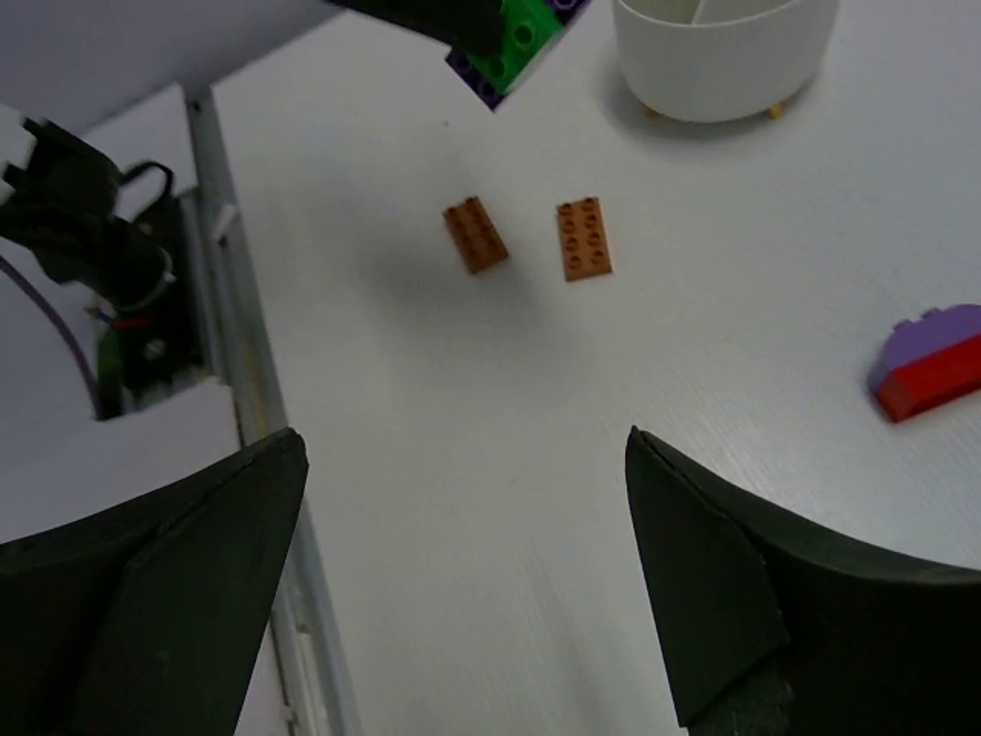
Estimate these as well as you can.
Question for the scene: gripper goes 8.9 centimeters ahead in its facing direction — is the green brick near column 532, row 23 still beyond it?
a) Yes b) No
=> a)
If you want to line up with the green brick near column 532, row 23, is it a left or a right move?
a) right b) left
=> a)
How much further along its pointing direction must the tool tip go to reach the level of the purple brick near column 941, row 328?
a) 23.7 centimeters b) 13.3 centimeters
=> b)
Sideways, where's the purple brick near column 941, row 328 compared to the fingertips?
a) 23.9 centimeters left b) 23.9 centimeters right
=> b)
